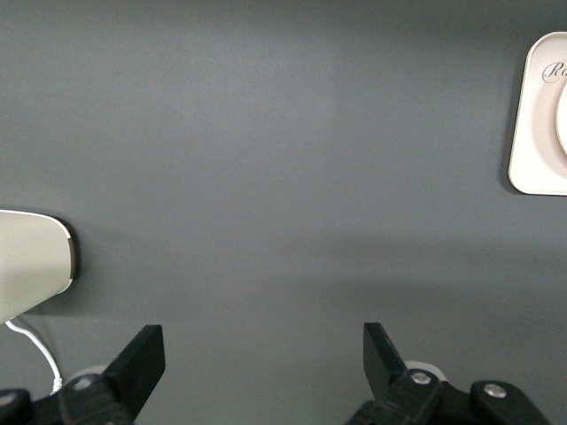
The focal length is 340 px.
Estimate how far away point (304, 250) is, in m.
0.55
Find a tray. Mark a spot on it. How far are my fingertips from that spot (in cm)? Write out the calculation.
Where the fingertips would meet: at (264, 346), depth: about 16.4 cm
Tray: at (532, 116), depth: about 48.9 cm
Forward = object depth - fingertip depth = 48.9 - 16.4 = 32.5 cm
Right of the fingertips: about 36.4 cm
Down from the fingertips: about -20.6 cm
Total distance = sqrt(forward^2 + right^2 + down^2) = sqrt(32.5^2 + 36.4^2 + (-20.6)^2) = 53.0 cm
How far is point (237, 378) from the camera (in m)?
0.60
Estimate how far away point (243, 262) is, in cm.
55.8
